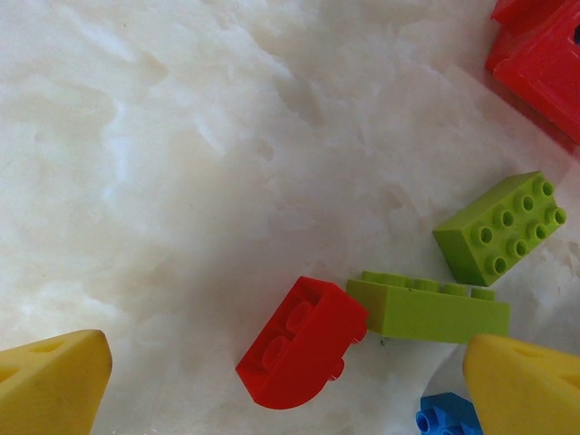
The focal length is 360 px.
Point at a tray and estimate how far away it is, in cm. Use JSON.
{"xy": [539, 45], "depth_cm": 15.6}
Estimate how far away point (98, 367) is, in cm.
8.9
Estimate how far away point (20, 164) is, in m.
0.125
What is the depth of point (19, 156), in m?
0.125
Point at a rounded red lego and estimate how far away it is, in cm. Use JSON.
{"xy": [302, 343], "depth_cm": 12.5}
